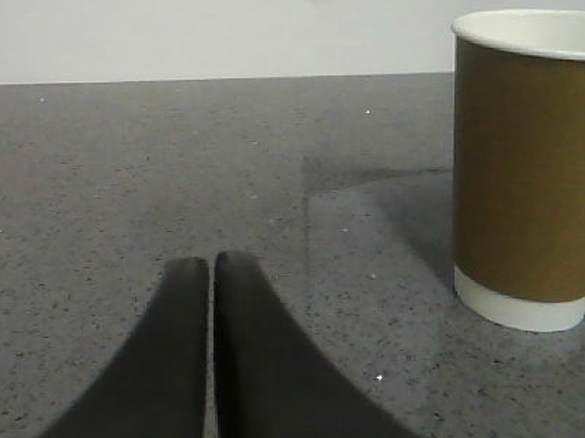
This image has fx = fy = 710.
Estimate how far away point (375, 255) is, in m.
0.383
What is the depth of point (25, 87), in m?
0.674
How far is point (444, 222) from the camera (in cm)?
42.1
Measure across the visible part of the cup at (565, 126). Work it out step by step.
Actual size ≈ 14.6 cm
Opposite edges: (565, 12), (565, 328)
Size in pixels = 328 − 12 = 316 px
